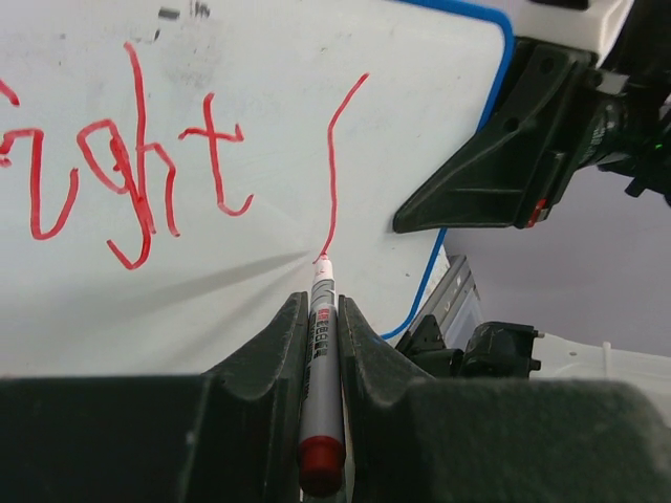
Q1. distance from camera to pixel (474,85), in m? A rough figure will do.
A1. 0.21

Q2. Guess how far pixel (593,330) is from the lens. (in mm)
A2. 668

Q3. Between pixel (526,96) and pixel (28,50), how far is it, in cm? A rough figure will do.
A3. 22

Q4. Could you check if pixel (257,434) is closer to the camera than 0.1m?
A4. yes

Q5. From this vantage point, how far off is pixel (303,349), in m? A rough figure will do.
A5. 0.11

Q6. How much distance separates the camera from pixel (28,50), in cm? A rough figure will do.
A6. 12

